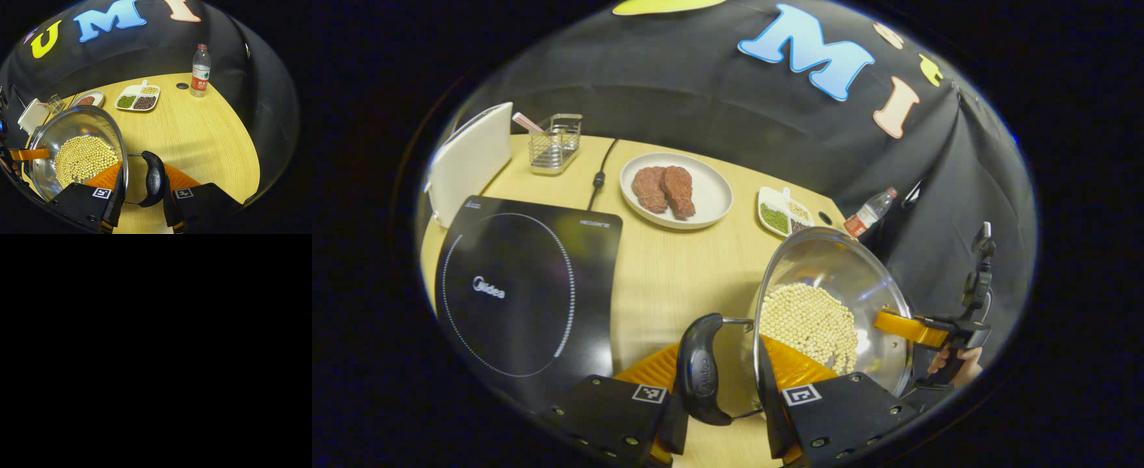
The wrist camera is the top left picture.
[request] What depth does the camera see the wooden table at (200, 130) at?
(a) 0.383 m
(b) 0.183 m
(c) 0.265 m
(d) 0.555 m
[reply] (c) 0.265 m
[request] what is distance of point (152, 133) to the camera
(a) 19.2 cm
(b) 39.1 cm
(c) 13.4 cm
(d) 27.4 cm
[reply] (d) 27.4 cm
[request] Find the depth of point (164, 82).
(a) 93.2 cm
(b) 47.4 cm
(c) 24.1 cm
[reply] (b) 47.4 cm
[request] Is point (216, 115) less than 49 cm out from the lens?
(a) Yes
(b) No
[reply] (a) Yes
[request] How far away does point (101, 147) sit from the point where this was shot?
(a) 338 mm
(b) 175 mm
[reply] (b) 175 mm
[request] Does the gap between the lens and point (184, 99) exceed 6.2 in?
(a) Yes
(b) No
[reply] (a) Yes
